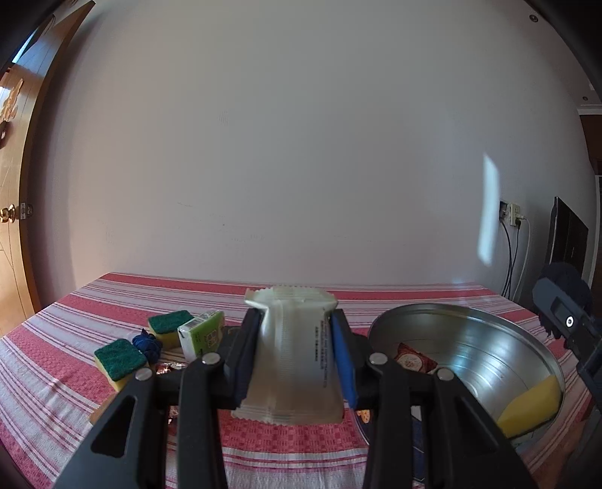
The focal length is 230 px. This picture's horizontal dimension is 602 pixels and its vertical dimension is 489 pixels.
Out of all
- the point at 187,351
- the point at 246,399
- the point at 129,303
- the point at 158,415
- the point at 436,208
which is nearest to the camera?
the point at 158,415

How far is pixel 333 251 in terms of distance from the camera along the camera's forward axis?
557 mm

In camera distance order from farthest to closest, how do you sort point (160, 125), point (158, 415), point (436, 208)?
point (436, 208) → point (160, 125) → point (158, 415)

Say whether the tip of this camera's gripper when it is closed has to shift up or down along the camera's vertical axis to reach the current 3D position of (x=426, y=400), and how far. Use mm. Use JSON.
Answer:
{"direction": "down", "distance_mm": 18}

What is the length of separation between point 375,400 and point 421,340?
280 millimetres

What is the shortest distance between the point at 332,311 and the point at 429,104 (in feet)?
2.277

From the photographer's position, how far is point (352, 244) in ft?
1.827

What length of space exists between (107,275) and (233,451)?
0.606 meters

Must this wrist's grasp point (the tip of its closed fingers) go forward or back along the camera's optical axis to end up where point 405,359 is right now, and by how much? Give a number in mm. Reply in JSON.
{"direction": "forward", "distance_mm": 97}

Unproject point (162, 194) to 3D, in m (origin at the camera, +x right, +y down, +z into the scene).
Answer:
(-0.322, -0.156, 0.487)

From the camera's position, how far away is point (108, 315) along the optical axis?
310 millimetres

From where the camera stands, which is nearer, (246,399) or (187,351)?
(246,399)

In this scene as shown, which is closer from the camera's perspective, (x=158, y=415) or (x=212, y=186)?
(x=158, y=415)

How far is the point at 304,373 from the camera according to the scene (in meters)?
0.094

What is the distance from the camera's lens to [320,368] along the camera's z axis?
0.315ft

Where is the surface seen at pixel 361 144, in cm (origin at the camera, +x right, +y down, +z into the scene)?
(16.3, -27.5, 49.3)

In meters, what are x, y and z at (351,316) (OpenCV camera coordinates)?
(0.107, 0.108, 0.412)

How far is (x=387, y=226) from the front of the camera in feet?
1.811

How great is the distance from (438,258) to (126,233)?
0.888 metres

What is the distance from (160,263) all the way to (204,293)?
0.179 metres

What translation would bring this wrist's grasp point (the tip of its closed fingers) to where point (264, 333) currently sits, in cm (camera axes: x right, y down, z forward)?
(-1.4, 0.0, -2.8)

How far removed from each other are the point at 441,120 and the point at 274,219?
0.572 metres

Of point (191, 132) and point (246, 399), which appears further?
point (191, 132)

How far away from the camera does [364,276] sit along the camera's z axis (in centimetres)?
58.2

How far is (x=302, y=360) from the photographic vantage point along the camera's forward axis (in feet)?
0.315

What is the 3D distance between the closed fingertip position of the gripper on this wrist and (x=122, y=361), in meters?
0.207

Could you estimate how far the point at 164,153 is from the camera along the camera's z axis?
460mm
